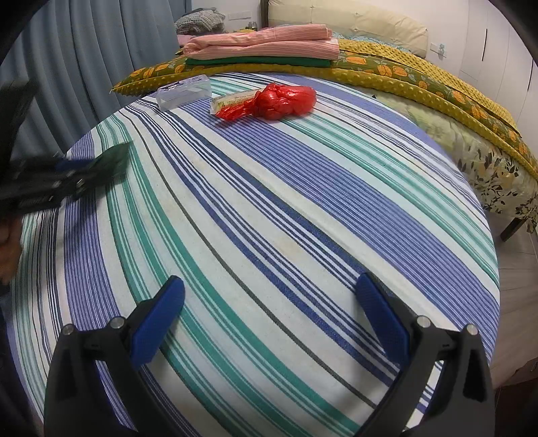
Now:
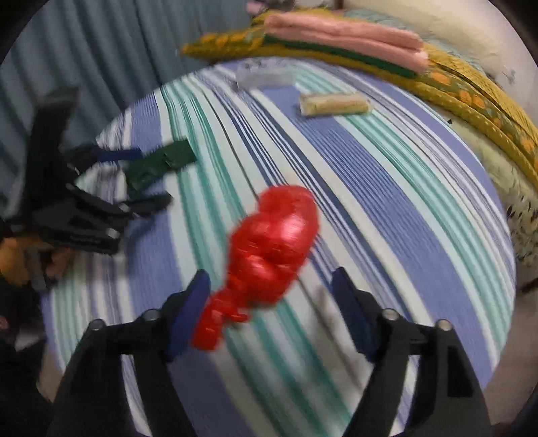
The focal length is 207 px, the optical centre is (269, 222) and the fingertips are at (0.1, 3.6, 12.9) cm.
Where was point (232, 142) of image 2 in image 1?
[152, 152]
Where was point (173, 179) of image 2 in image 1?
[102, 198]
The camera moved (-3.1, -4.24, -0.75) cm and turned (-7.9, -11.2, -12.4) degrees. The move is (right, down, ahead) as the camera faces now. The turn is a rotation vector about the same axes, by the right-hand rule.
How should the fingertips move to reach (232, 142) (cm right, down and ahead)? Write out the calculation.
Match in image 1: (152, 152)
Lens distortion: too large to triangulate
Estimated depth: about 21.1 cm
Right of the camera: about -3.9 cm
Down from the camera: about -8.7 cm
From the fingertips = (right, down, depth) - fingertips = (-3.9, -8.7, 21.1) - (0.1, 3.6, 12.9) = (-4.0, -12.3, 8.2) cm
If I closed now, would that point be between the fingertips? no
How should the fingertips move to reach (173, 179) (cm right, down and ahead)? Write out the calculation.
Match in image 1: (102, 198)
Lens distortion: too large to triangulate
Estimated depth: about 19.4 cm
Right of the camera: about -9.9 cm
Down from the camera: about -4.4 cm
From the fingertips = (right, down, depth) - fingertips = (-9.9, -4.4, 19.4) - (0.1, 3.6, 12.9) = (-10.0, -8.0, 6.5) cm
If I closed now, would that point be between the fingertips? no
